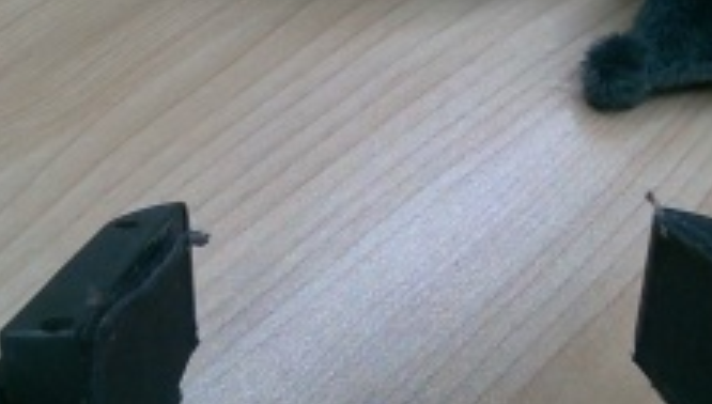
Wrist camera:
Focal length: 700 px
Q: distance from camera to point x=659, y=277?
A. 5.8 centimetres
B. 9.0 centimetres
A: B.
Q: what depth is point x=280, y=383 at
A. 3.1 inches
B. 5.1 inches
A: B.
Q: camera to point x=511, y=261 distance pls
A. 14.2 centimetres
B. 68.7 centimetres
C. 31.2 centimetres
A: A.
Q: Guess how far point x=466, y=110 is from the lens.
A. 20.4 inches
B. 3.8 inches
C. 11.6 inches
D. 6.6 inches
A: D.
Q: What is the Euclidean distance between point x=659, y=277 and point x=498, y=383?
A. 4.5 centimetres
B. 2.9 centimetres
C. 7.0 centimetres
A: A.
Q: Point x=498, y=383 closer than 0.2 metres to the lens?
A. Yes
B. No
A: A.
